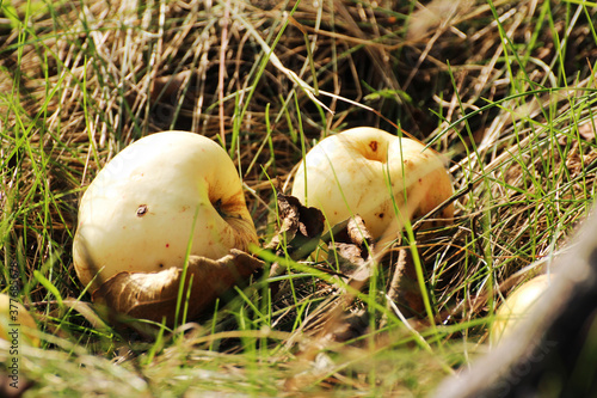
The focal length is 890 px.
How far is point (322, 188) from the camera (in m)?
0.345
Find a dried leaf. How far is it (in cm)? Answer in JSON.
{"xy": [167, 285], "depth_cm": 29.9}
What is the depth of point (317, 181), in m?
0.347
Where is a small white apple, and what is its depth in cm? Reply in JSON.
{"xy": [161, 208], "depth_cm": 31.4}
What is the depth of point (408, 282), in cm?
29.9
